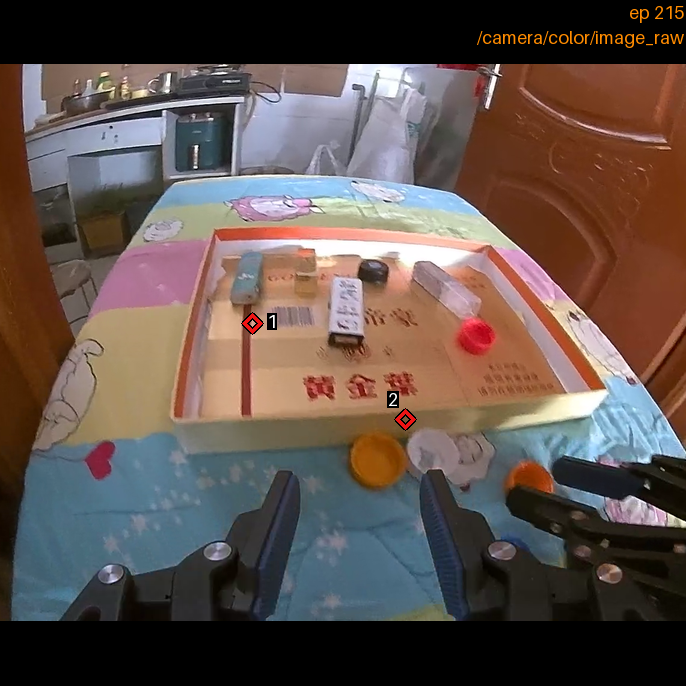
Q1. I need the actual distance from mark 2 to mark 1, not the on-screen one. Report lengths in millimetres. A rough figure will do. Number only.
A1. 136

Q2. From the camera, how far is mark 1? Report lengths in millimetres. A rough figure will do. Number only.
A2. 270

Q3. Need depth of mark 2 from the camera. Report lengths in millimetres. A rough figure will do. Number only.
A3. 199

